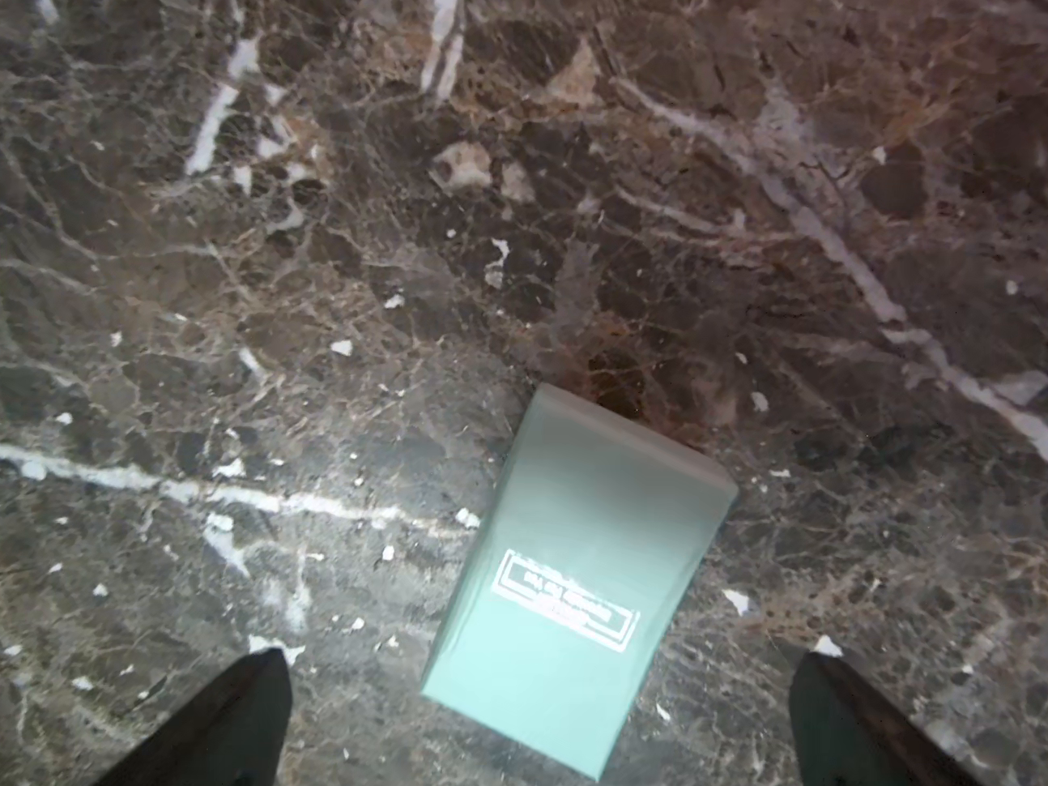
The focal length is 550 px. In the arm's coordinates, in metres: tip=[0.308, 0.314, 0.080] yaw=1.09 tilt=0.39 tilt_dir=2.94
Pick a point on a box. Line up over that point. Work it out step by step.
Box: pixel (611, 503)
Where the gripper would land: (555, 583)
Gap right in the image ~ 0.014 m
Gap up in the image ~ 0.019 m
Image right, in the arm's axes = (cos(yaw), sin(yaw)) = (cos(1.09), sin(1.09)) = (0.462, 0.887)
Image up, in the arm's axes = (-sin(yaw), cos(yaw)) = (-0.887, 0.462)
Move = gap right * image right + gap up * image up = 0.014 * (0.462, 0.887) + 0.019 * (-0.887, 0.462) = (-0.010, 0.021) m
Target = tip + move = (0.308, 0.314) + (-0.010, 0.021) = (0.298, 0.335) m
Length of the move = sqrt((-0.010)**2 + 0.021**2) = 0.023 m
Lined up to begin with (within 0.02 m)? 0.023 >= 0.02, so no
